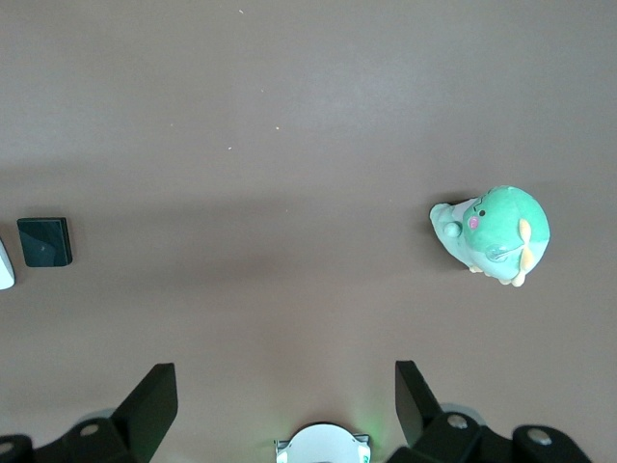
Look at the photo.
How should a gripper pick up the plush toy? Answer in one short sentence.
Close the fingers gently around its soft body and lift it without squeezing too hard.

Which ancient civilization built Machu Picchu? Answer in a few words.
The Inca

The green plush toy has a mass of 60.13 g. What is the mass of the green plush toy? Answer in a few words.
60.13 g

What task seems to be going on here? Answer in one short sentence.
A gripper seems to be positioned over a flat surface with a few small objects, perhaps to pick one up.

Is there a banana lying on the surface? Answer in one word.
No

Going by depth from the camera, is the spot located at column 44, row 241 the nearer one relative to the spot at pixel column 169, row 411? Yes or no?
No.

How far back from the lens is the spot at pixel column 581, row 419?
29.1 inches.

